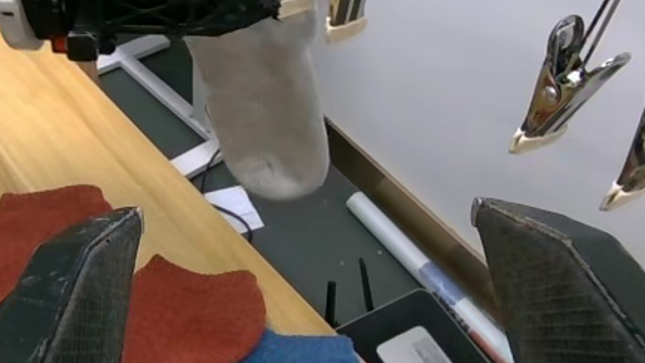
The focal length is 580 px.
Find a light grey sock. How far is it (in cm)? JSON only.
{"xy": [265, 110], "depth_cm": 30.9}
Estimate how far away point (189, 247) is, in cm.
39.2
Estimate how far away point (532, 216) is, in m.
0.091
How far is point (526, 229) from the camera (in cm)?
8.8
